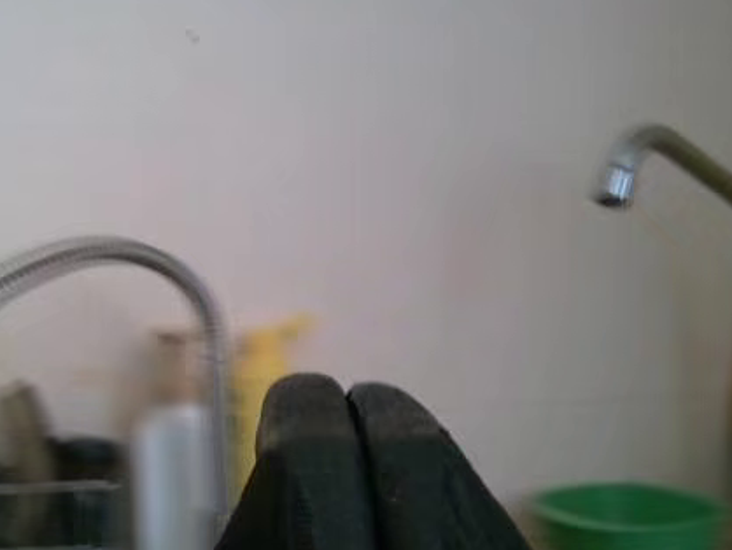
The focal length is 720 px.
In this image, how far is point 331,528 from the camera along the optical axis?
0.063 m

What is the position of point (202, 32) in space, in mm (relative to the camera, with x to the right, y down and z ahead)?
(-134, -196, 583)

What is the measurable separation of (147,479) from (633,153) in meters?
0.409

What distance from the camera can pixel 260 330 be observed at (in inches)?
22.39

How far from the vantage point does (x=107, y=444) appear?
0.522 metres

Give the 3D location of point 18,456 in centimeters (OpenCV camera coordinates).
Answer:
(-23.9, 12.4, 46.0)

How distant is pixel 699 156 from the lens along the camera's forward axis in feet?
1.816

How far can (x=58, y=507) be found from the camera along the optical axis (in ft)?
1.556

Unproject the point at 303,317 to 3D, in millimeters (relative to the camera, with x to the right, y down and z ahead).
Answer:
(-52, 36, 583)

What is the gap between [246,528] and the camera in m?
0.067

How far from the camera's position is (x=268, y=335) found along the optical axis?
554 millimetres

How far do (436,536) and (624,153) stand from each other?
48.8 centimetres

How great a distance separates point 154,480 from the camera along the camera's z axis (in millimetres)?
494

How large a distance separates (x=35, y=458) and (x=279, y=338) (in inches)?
7.81

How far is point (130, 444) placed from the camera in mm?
525

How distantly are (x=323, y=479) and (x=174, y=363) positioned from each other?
1.555ft
